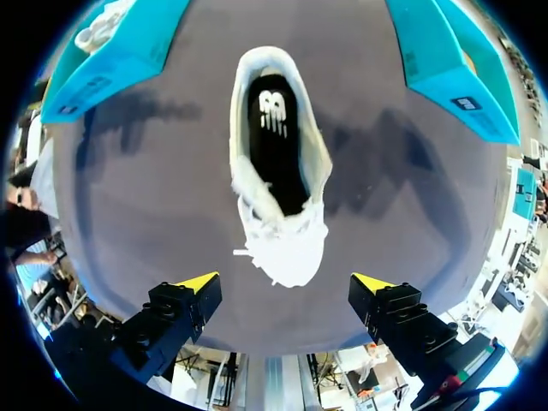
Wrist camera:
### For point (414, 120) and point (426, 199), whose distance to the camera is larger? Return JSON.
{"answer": "point (426, 199)"}

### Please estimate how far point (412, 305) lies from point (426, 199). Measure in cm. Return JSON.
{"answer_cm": 30.1}

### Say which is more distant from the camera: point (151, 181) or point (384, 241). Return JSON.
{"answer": "point (384, 241)"}

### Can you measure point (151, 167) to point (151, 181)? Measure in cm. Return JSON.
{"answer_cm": 2.2}

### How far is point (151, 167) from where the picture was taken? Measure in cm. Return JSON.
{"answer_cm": 22.5}

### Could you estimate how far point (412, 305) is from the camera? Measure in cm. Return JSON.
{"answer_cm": 6.2}

